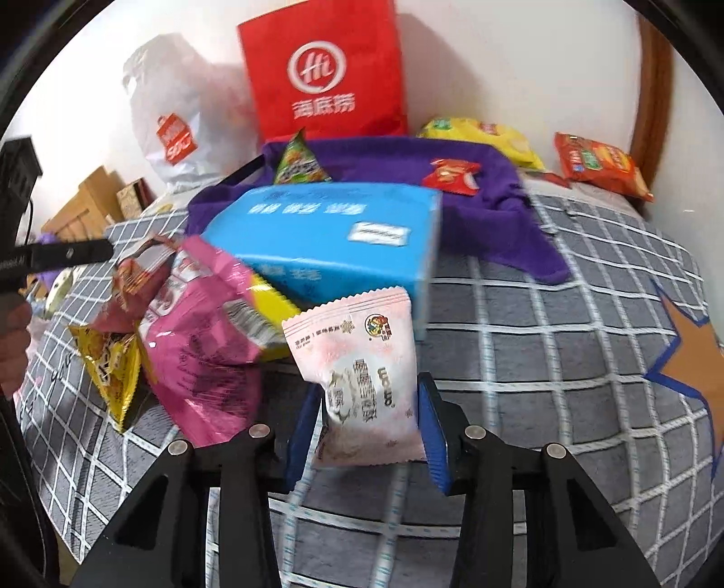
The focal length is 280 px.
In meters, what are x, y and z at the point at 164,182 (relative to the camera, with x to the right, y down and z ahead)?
(-0.416, -0.258, 0.416)

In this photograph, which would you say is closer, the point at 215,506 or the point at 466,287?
the point at 215,506

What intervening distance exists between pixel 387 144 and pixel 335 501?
0.387 metres

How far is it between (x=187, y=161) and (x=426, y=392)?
0.523 m

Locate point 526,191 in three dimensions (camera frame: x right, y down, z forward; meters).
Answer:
(0.182, -0.133, 0.261)

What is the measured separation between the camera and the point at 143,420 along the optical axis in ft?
0.409

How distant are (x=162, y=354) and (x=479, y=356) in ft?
0.529

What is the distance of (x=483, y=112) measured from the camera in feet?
1.193

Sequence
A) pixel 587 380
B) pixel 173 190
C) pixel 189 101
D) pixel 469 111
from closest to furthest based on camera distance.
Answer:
pixel 587 380
pixel 189 101
pixel 469 111
pixel 173 190

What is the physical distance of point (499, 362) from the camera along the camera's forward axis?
0.141 meters

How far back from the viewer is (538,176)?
1.010 feet

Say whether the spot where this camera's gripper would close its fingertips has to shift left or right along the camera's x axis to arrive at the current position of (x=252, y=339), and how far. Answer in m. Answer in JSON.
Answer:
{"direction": "left", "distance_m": 0.053}

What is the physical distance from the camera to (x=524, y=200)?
18.9 cm

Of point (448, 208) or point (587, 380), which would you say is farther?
point (448, 208)

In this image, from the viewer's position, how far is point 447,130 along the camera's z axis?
32.5 cm

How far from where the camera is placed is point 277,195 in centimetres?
17.3

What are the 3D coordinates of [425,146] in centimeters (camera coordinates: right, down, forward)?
(7.6, -21.2, 31.8)

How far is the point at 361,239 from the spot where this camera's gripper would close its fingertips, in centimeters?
7.0

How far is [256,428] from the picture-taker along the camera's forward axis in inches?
3.03

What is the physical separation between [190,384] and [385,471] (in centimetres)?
9.5

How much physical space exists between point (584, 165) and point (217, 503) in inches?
21.68

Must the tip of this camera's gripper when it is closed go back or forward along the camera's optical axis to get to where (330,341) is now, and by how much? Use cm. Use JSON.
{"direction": "back", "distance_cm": 2.3}

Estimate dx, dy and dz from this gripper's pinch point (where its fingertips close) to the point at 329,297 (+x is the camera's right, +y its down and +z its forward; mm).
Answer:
(-21, -42, 13)

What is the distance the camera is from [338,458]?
96 mm

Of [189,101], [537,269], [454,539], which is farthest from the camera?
[189,101]

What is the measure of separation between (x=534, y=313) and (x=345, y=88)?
0.364 meters

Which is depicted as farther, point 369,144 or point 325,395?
point 369,144
